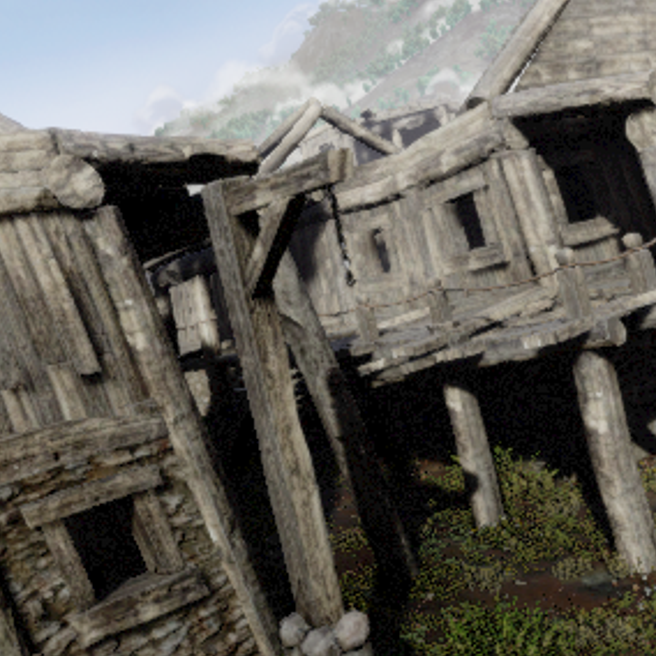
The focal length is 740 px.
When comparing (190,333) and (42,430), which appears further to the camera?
(190,333)

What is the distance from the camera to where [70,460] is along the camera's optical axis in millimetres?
6736

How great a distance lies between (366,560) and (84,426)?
15.7 feet

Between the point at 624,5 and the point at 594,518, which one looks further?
the point at 624,5

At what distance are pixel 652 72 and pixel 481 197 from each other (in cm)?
298

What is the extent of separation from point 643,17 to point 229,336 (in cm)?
1159

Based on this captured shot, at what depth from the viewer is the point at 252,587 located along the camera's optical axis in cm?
773

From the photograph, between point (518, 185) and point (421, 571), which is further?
point (518, 185)

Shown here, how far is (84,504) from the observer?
6703 mm

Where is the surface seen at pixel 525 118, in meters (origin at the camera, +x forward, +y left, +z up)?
(11.56, -2.81, 3.09)

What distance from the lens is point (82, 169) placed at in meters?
7.14

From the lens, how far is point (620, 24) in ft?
46.9

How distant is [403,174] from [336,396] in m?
6.08

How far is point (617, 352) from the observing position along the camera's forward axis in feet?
40.7

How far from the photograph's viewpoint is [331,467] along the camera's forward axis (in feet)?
48.9

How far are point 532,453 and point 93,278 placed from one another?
818 cm

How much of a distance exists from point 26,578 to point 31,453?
44.1 inches

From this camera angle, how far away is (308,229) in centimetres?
1629

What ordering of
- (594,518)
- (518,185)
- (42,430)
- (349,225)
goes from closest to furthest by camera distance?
(42,430), (594,518), (518,185), (349,225)

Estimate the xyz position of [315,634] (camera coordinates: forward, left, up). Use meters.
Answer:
(5.77, 0.14, -2.39)

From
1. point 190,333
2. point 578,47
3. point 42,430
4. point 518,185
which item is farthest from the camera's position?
point 190,333

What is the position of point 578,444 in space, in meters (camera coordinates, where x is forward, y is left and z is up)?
(11.81, -3.65, -1.77)

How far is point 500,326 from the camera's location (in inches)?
421
